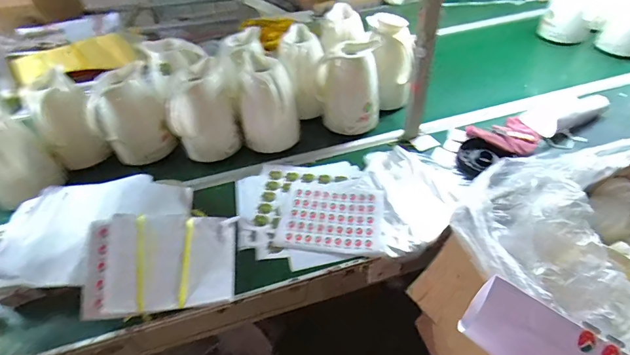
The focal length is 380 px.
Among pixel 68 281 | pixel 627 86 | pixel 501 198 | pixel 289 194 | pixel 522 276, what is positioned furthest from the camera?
pixel 627 86

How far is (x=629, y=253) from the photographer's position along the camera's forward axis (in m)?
0.65

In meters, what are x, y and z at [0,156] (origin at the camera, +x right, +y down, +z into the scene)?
(-0.691, -0.047, 0.827)

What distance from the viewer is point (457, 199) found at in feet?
2.86

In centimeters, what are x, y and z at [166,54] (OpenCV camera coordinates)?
(-42.4, -35.1, 107.3)

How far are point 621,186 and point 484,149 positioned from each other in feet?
0.99

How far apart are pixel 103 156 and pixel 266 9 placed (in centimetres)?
117.9

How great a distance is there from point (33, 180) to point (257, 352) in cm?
82.9

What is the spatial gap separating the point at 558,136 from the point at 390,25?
1.903 feet

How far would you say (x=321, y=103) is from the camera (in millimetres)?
1084

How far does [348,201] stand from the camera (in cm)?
92.2

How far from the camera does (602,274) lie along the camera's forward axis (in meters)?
0.52

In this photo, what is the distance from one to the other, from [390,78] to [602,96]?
66.0 centimetres

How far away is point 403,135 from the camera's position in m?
1.09

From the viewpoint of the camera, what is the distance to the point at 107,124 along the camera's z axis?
0.97 meters

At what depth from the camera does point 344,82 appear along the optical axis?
1053 millimetres

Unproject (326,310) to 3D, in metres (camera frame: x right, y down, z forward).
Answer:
(0.038, 0.445, 1.256)

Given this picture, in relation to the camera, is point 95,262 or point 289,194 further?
point 289,194

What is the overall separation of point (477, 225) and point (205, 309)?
531mm

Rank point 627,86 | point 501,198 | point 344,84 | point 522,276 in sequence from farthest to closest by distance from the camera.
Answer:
point 627,86, point 344,84, point 501,198, point 522,276

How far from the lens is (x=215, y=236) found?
80.8 centimetres

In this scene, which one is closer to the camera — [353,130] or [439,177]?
[439,177]
